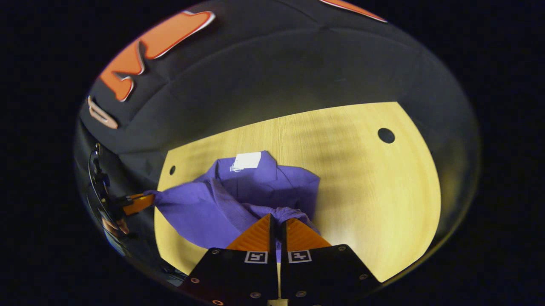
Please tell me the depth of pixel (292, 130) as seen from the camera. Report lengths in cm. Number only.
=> 39.3
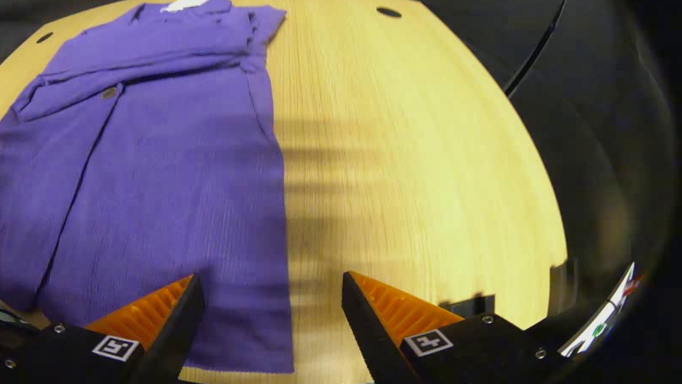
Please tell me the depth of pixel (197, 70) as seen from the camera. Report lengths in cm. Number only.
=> 24.4
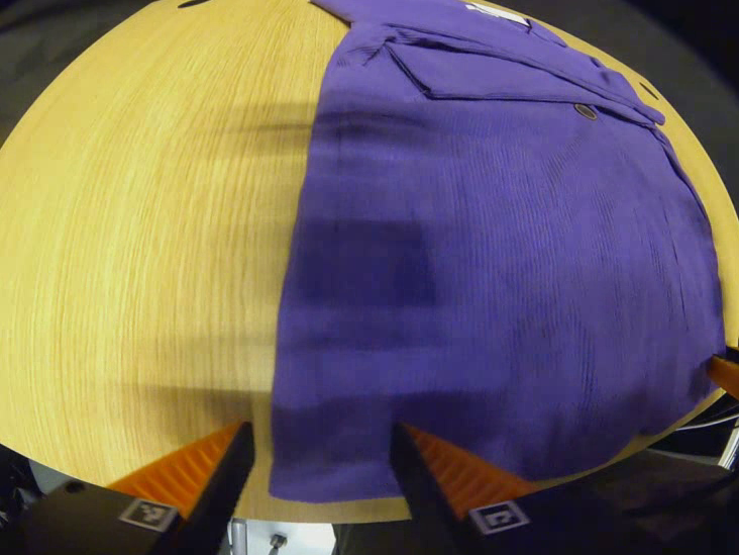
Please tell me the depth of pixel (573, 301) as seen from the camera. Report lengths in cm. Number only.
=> 15.6
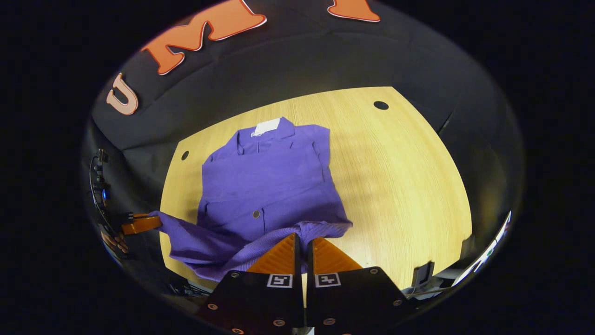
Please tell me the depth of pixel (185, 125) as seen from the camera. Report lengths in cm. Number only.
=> 50.7
